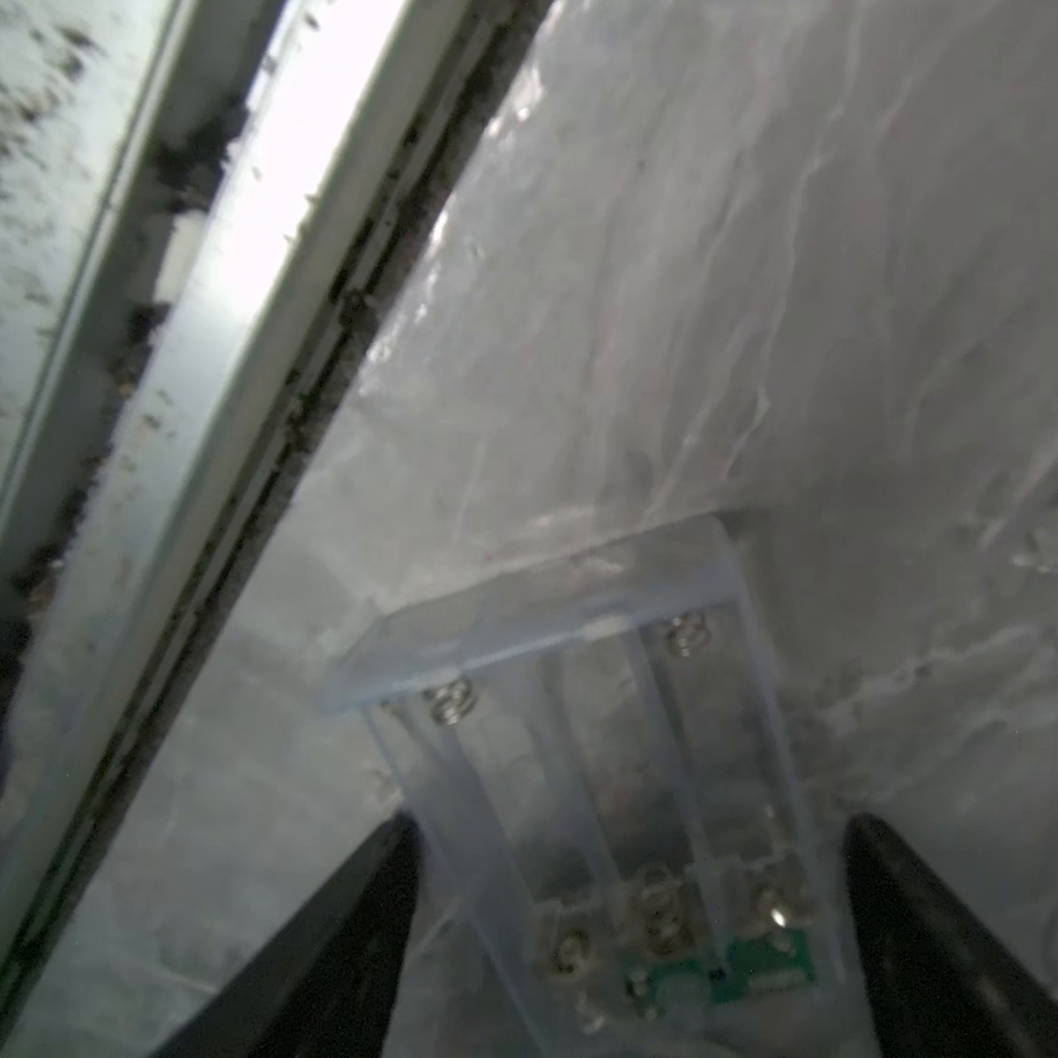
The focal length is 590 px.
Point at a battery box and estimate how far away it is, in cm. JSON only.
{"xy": [567, 696], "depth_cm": 8.6}
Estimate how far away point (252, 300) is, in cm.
7.0
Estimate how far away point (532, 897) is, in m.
0.10
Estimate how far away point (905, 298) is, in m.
0.07
